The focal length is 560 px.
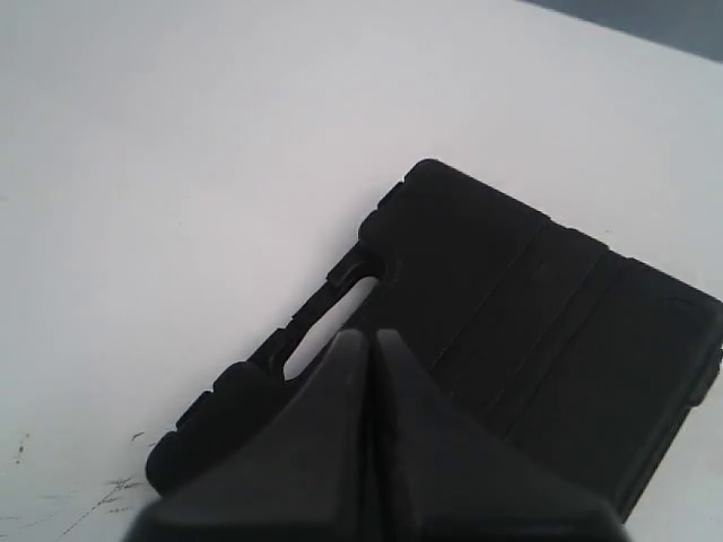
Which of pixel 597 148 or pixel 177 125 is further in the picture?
pixel 177 125

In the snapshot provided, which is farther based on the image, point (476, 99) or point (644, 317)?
point (476, 99)

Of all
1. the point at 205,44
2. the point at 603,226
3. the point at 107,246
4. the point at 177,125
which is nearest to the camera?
the point at 603,226

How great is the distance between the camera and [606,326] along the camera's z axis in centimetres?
31.1

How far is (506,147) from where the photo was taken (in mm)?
455

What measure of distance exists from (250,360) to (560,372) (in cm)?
18.4

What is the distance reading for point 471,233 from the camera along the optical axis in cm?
35.6

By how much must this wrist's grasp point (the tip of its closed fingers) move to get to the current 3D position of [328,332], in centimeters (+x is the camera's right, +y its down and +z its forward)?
(-2.4, 2.6, 27.4)

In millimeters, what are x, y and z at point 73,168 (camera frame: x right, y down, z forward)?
(-268, -74, 526)

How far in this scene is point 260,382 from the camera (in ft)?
1.07

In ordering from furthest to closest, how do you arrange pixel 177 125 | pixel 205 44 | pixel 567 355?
1. pixel 205 44
2. pixel 177 125
3. pixel 567 355

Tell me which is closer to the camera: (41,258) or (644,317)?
(644,317)

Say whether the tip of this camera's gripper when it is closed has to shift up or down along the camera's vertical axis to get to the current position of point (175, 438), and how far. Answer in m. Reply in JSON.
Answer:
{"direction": "down", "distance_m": 0.074}

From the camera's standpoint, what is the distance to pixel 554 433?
0.29m

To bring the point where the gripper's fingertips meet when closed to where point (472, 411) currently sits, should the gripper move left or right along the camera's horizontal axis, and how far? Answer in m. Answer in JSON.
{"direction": "right", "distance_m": 0.059}

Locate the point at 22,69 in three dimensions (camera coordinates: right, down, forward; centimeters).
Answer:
(-37.5, -19.8, 62.4)

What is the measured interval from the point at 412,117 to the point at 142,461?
0.34 meters

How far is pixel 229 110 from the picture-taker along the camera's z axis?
1.745 feet

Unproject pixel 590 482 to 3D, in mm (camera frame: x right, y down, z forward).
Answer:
(112, 115, 274)

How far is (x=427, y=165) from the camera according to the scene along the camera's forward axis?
390 millimetres

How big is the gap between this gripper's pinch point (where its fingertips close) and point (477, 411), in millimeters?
196

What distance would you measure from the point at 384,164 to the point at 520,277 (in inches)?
6.93

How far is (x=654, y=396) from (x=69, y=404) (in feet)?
1.24

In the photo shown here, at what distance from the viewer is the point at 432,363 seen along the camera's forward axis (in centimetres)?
31.6

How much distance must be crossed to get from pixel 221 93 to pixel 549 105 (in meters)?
0.30

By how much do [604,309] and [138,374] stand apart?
0.32 metres

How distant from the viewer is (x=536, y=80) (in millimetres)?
487
